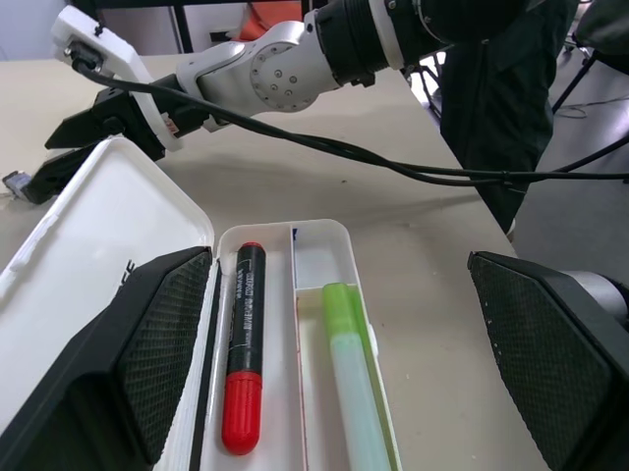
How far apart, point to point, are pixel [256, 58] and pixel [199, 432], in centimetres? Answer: About 24.0cm
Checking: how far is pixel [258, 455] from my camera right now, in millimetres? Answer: About 165mm
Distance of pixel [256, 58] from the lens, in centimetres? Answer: About 27.5cm
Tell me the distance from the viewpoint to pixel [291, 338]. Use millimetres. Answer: About 209mm
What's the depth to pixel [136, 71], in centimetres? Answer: About 27.8cm
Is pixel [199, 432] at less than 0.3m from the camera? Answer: Yes
